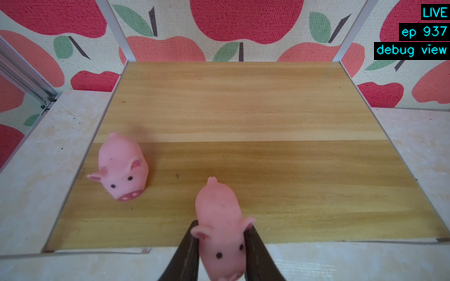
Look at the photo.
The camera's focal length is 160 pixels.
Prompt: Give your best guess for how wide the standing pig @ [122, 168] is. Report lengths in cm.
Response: Approx. 3.8 cm.

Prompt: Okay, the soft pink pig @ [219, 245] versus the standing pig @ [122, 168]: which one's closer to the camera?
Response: The soft pink pig.

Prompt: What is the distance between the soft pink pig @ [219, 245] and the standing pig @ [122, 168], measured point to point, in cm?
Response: Approx. 8.1 cm.

